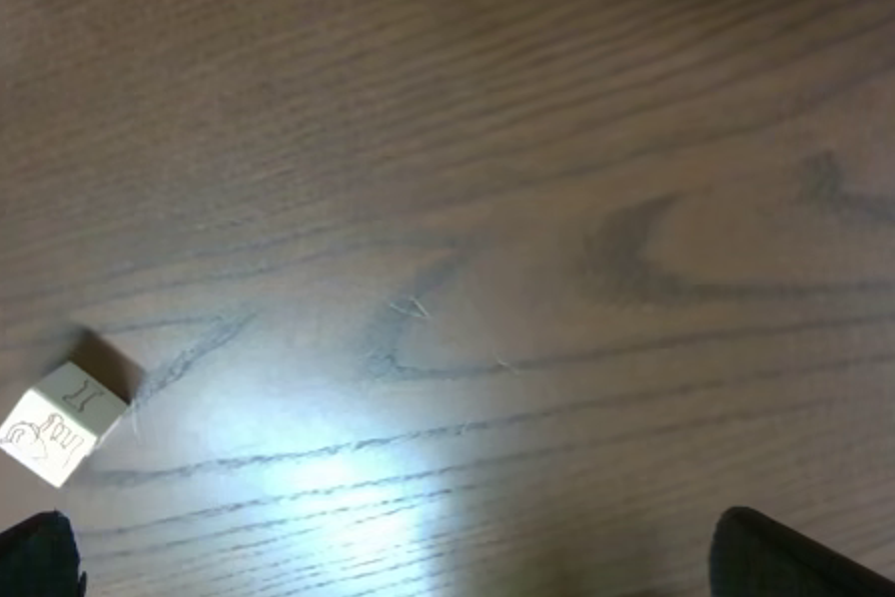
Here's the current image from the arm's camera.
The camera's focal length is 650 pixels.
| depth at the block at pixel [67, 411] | 24 cm |
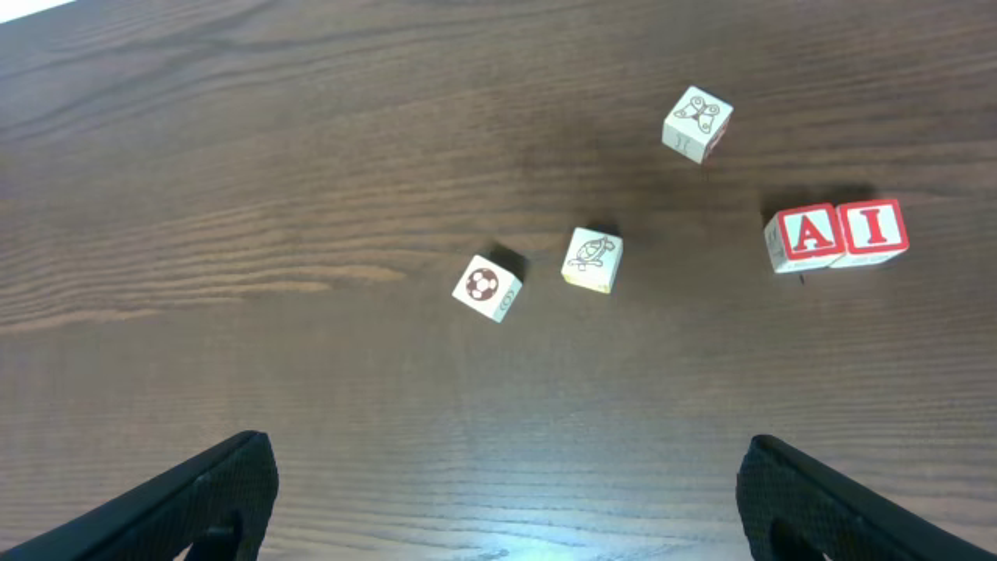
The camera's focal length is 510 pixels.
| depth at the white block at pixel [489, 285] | 32 cm |
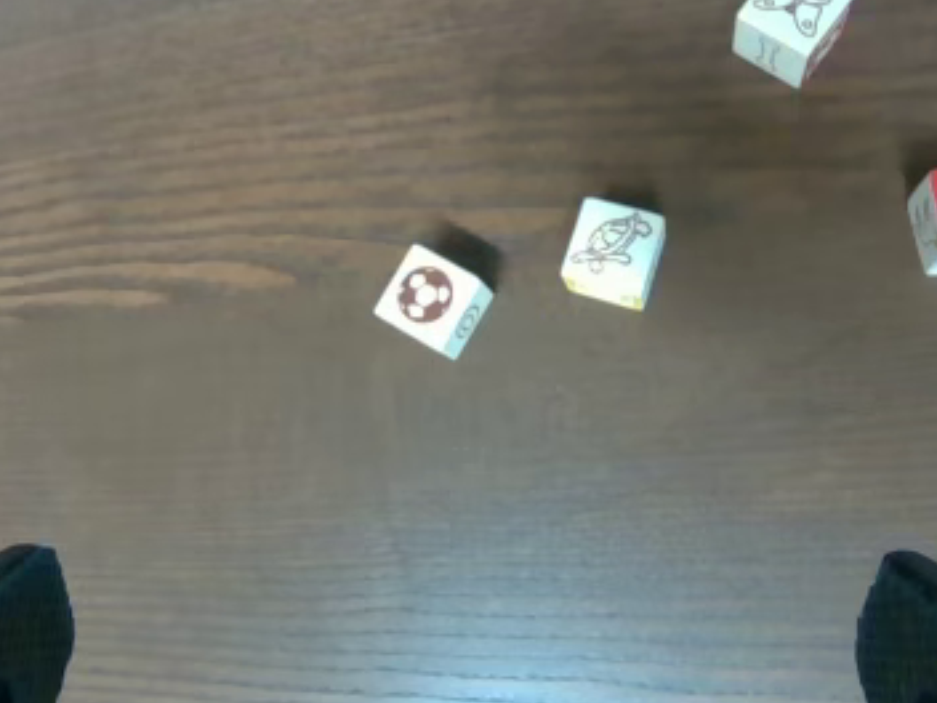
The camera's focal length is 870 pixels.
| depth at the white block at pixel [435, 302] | 32 cm |
